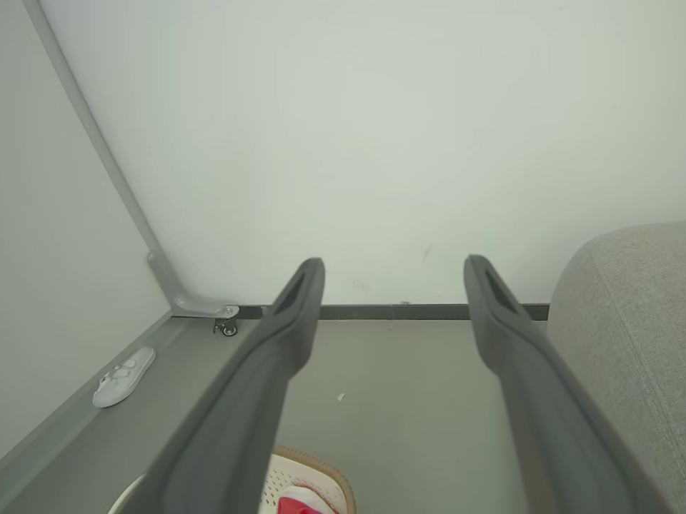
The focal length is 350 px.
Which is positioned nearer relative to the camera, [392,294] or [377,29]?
[377,29]

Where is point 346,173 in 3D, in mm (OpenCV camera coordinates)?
(7, -168, 705)

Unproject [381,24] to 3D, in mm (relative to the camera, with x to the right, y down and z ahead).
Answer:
(60, -367, 545)

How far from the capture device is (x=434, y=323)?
33.08 inches

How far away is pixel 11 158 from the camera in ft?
2.25

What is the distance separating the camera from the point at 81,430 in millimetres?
802

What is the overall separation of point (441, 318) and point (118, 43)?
89.1 centimetres

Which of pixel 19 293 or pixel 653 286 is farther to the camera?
pixel 19 293

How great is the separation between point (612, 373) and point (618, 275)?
0.11 metres

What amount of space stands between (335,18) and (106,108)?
21.96 inches

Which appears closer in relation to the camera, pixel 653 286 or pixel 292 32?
pixel 653 286

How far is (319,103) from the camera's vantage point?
646mm

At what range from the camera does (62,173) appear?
0.77 m

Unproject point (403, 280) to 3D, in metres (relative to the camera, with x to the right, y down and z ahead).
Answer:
(0.139, 0.053, 0.806)

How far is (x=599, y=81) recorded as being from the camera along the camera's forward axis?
1.600ft

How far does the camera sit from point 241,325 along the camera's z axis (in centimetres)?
101.4

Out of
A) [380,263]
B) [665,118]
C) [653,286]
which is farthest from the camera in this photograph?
[380,263]

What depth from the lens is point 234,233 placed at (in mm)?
877

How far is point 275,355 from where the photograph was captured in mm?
78

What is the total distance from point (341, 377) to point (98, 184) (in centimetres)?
70.1

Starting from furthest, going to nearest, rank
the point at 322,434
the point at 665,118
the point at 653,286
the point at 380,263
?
1. the point at 380,263
2. the point at 322,434
3. the point at 665,118
4. the point at 653,286

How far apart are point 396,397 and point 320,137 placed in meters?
0.53

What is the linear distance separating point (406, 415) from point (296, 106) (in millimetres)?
610
